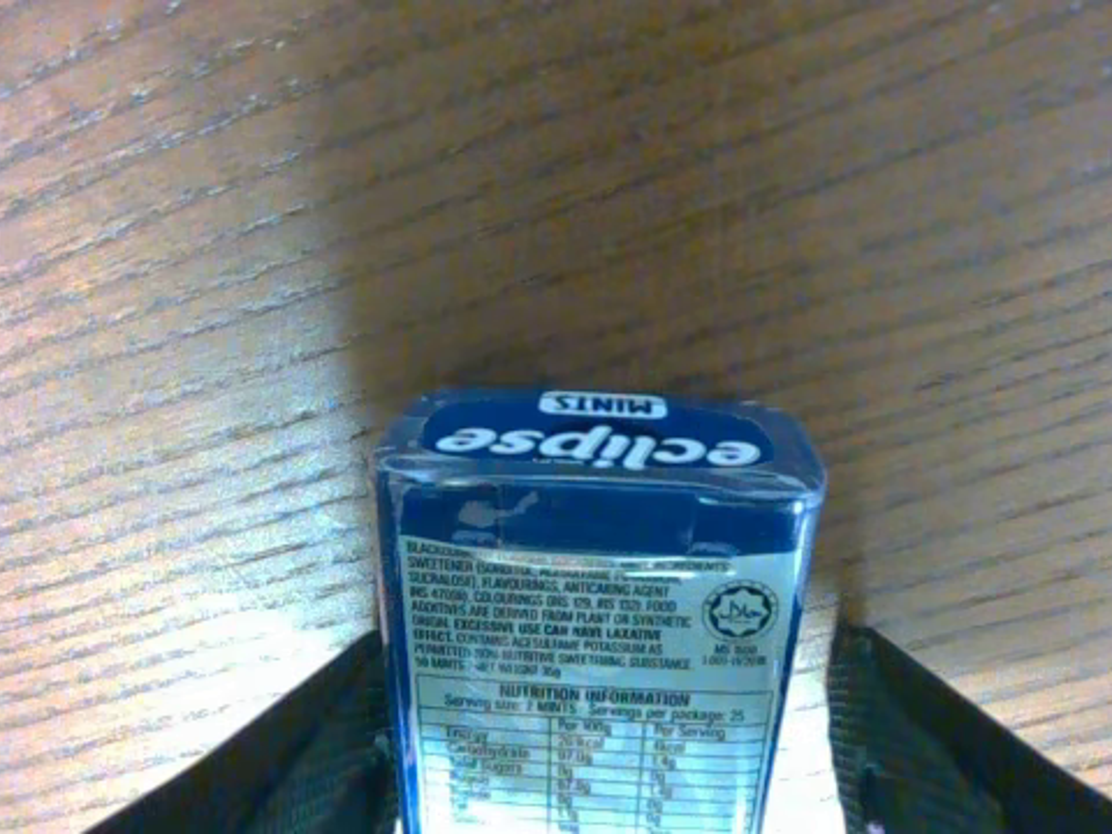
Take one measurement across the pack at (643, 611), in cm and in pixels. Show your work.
Real size ≈ 3.8 cm
Endpoints: (381, 611), (798, 611)
Size in pixels = 798 - 381 = 417 px
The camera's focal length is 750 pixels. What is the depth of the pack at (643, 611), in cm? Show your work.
Depth = focal length × real size / size in pixels = 750 × 3.8 / 417 = 6.8 cm
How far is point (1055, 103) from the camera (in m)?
0.069
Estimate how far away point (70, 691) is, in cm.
9.8
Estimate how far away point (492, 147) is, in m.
0.072
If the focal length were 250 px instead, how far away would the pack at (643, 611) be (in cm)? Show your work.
Depth = focal length × real size / size in pixels = 250 × 3.8 / 417 = 2.3 cm
